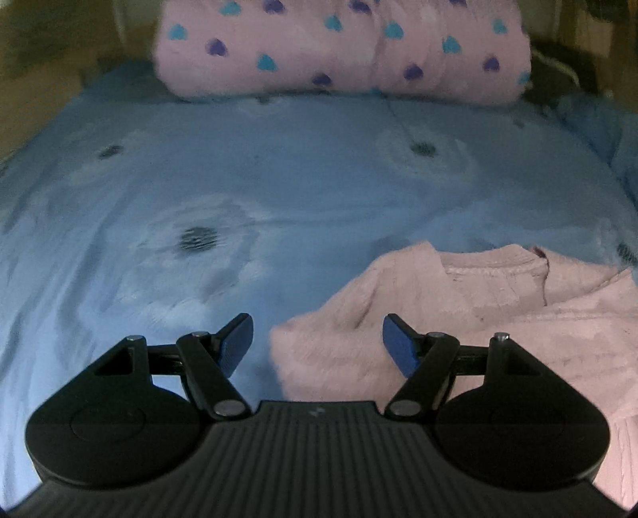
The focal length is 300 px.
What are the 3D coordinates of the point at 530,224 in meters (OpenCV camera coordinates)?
(0.277, -0.037, 0.319)

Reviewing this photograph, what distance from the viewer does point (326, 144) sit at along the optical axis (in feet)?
1.470

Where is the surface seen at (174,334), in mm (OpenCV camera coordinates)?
(-123, 70, 227)

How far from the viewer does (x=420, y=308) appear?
236mm

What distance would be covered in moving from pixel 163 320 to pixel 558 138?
870 mm

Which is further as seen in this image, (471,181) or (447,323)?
(471,181)

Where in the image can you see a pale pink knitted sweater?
(498, 318)

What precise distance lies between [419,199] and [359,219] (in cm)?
8.9

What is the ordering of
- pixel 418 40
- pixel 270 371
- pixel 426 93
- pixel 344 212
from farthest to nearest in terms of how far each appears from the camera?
pixel 426 93 > pixel 418 40 > pixel 344 212 > pixel 270 371

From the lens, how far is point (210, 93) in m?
0.586

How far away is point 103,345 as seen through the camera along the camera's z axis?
21.6 cm

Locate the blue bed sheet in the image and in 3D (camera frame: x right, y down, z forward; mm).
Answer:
(199, 179), at (-167, -102, 387)

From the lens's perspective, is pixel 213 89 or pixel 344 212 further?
pixel 213 89

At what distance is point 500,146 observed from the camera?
47.1 centimetres

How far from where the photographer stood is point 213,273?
10.72 inches

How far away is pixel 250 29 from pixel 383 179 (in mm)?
416

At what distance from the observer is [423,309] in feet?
0.773

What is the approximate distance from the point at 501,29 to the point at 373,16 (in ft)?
0.951

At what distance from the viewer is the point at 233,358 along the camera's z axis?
0.114 meters
